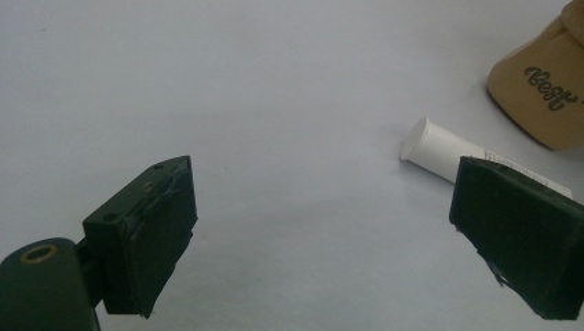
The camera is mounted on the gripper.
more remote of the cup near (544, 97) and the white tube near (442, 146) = The cup.
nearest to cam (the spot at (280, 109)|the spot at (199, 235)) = The spot at (199, 235).
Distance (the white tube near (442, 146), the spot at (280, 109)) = 0.094m.
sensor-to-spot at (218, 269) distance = 0.127m.
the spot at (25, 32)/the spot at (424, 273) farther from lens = The spot at (25, 32).
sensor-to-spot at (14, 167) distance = 0.135m.
